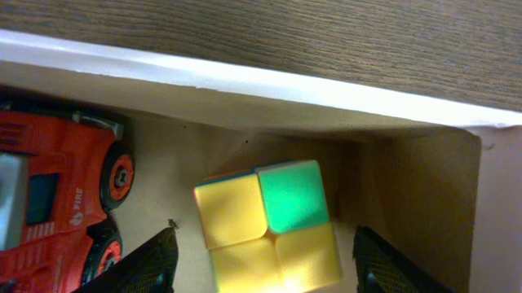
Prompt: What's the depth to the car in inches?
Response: Around 3.8 inches.

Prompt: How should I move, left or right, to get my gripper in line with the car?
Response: Confirmed: left.

